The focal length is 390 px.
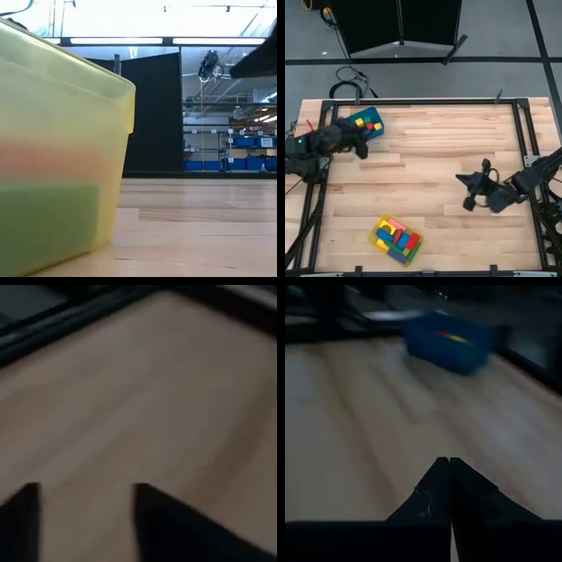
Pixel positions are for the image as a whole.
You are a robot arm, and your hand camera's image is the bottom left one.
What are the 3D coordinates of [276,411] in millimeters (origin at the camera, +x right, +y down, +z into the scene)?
(167, -14, 533)

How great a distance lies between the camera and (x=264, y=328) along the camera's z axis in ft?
2.330

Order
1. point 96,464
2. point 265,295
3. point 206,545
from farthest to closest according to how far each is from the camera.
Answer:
point 265,295 → point 96,464 → point 206,545

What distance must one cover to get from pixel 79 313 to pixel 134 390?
0.161 meters

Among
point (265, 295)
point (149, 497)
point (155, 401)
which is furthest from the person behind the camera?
point (265, 295)

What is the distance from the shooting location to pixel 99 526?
32.5 cm

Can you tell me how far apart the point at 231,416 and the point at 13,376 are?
0.262m

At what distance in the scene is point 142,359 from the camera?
21.27 inches

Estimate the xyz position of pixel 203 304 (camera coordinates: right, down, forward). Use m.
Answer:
(0.109, -0.207, 0.729)

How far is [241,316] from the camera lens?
28.37 inches

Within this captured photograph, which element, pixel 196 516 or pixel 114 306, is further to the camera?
pixel 114 306

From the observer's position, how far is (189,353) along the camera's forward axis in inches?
23.13

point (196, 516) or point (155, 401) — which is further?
point (155, 401)

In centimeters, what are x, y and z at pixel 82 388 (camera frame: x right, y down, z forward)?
(-6.5, -4.1, 45.6)

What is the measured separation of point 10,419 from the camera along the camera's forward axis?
38.4cm

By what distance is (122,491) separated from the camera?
360 millimetres

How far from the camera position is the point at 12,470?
338 mm

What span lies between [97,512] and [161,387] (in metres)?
0.217

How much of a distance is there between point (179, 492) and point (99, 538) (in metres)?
0.098

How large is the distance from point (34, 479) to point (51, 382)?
14.8cm

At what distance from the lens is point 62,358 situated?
49.2cm

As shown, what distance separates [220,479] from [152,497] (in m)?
0.324

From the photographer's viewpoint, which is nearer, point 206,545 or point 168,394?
point 206,545
